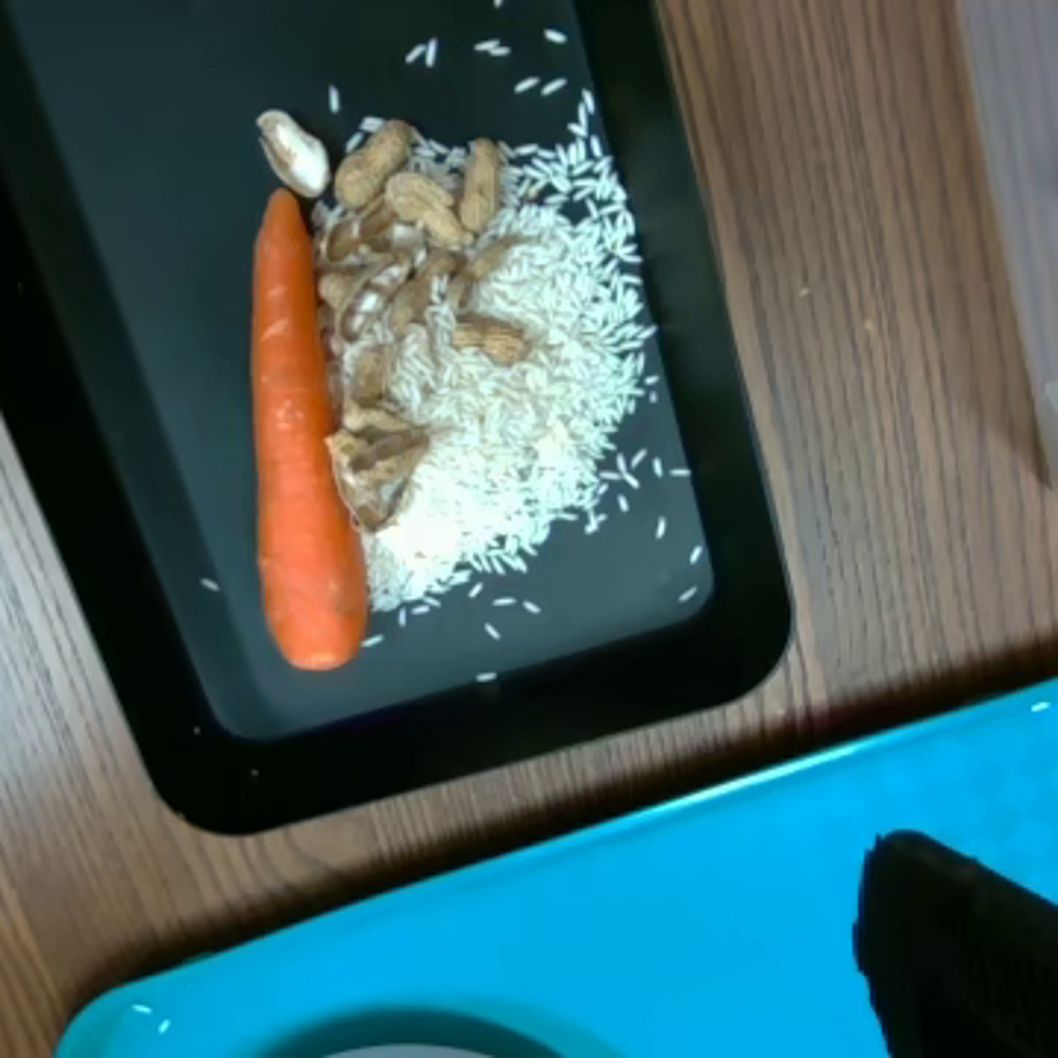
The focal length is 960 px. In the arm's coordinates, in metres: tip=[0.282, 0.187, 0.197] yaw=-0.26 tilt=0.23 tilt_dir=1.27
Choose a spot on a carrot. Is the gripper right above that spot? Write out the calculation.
Carrot: at (310, 559)
Spot straight below the gripper: (401, 510)
Error right in the picture ≈ -0.025 m
Error up in the picture ≈ -0.014 m
Picture right, in the arm's axes = (cos(yaw), sin(yaw)) = (cos(-0.26), sin(-0.26)) = (0.966, -0.257)
Picture up, in the arm's axes = (-sin(yaw), cos(yaw)) = (0.257, 0.966)
Move = error right × picture right + error up × picture up = -0.025 × (0.966, -0.257) + (-0.014) × (0.257, 0.966) = (-0.028, -0.007) m
Goal = tip + move = (0.282, 0.187) + (-0.028, -0.007) = (0.254, 0.180) m
Length of the move = √((-0.028)² + (-0.007)²) = 0.029 m
Lined up (within 0.02 m)? 0.029 ≥ 0.02, so no
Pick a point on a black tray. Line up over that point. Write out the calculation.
Black tray: at (24, 86)
Spot straight below the gripper: (401, 510)
Error right in the picture ≈ -0.106 m
Error up in the picture ≈ 0.116 m
Picture right, in the arm's axes = (cos(yaw), sin(yaw)) = (cos(-0.26), sin(-0.26)) = (0.966, -0.257)
Picture up, in the arm's axes = (-sin(yaw), cos(yaw)) = (0.257, 0.966)
Move = error right × picture right + error up × picture up = -0.106 × (0.966, -0.257) + 0.116 × (0.257, 0.966) = (-0.073, 0.139) m
Goal = tip + move = (0.282, 0.187) + (-0.073, 0.139) = (0.209, 0.326) m
Length of the move = √((-0.073)² + 0.139²) = 0.157 m
Lined up before moving (within 0.02 m)? 0.157 ≥ 0.02, so no
